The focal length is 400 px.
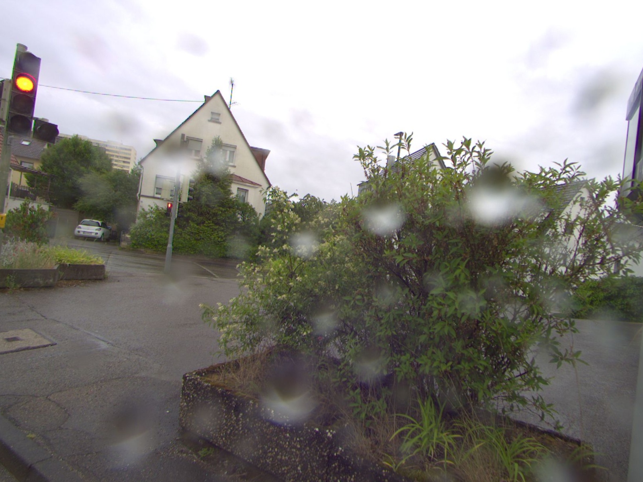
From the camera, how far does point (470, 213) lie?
7.75 ft

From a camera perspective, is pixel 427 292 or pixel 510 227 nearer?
pixel 510 227

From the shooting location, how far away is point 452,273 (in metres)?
2.01

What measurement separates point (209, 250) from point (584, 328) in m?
24.1

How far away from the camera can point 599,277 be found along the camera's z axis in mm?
2306

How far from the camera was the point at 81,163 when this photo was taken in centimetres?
3824

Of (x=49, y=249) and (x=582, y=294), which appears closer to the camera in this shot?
(x=582, y=294)

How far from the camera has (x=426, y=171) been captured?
2562 millimetres

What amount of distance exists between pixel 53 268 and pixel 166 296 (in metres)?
2.02

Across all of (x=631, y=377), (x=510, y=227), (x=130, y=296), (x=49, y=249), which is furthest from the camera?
(x=49, y=249)

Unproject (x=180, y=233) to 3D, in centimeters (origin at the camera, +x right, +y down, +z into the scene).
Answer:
(-849, -41, 2445)

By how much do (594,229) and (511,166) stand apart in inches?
21.8

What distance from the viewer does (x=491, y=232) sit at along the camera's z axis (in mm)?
2007

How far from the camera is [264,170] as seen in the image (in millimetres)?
29530

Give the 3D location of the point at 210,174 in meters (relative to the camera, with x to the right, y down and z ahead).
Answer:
(-6.91, -3.96, 25.23)

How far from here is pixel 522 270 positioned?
208 cm

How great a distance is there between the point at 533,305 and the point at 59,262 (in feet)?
29.6

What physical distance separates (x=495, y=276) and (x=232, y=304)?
21.4ft

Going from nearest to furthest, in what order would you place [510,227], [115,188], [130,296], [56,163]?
[510,227] < [130,296] < [115,188] < [56,163]

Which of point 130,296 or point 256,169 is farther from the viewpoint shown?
point 256,169

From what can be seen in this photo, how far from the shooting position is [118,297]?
24.1 feet

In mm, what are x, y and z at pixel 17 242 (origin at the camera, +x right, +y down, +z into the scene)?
(-6072, 42, 8238)

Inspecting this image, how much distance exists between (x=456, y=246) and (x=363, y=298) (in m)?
0.95
